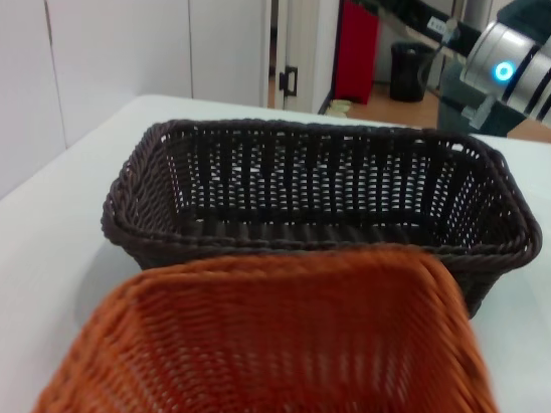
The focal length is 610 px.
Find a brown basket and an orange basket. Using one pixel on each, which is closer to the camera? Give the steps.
Brown basket: at (317, 185), depth: about 54.4 cm
Orange basket: at (267, 366), depth: about 36.3 cm
Compare the depths: 36.3 < 54.4
Closer to the camera: orange basket
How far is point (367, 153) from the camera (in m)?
0.534
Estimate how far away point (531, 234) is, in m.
0.395
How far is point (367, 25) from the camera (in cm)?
300.4
